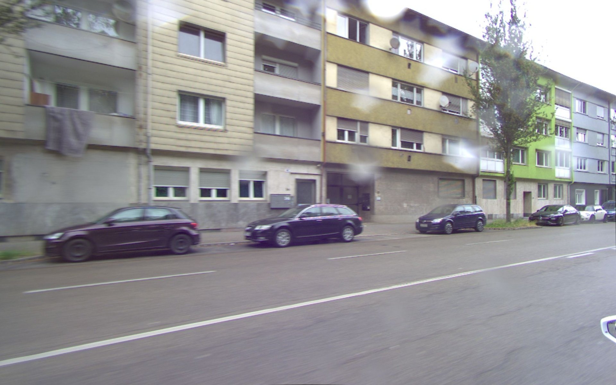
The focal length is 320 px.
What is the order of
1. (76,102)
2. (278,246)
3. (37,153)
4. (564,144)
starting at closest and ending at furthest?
(278,246) → (37,153) → (76,102) → (564,144)

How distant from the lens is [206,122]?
14.0 m

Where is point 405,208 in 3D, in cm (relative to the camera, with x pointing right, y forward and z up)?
(631, 2094, -86)

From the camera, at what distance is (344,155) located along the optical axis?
1798 centimetres

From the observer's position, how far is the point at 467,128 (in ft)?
78.1

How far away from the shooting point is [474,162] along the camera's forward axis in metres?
24.2

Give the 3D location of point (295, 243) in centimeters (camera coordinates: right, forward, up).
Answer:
(-47, 1015, -152)

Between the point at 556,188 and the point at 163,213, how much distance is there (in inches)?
1451

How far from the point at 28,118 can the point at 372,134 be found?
15.8m

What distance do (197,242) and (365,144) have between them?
11599 mm

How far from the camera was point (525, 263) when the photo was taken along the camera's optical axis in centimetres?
699

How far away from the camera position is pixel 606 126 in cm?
3636

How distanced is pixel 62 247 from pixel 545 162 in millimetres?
36314

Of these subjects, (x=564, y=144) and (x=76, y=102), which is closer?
(x=76, y=102)

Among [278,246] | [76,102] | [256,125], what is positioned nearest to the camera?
[278,246]

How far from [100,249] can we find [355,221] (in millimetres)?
8713

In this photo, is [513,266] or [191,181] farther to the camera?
[191,181]

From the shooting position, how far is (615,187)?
38.6 meters

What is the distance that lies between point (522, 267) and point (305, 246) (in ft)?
17.9

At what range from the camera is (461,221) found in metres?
16.5

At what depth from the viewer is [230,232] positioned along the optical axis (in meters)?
12.8

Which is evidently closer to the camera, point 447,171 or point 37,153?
point 37,153

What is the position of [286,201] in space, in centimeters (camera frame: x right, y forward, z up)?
(-124, 1629, -33)
